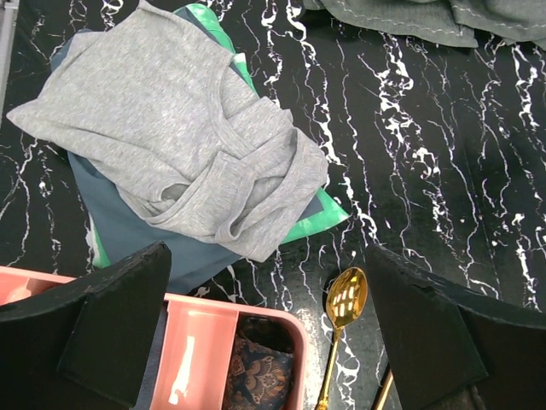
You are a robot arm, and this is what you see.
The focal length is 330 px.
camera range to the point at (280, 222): 34.2 cm
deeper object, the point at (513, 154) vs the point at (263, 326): the point at (513, 154)
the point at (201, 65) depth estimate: 36.7 cm
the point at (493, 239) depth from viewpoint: 42.3 cm
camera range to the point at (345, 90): 46.2 cm
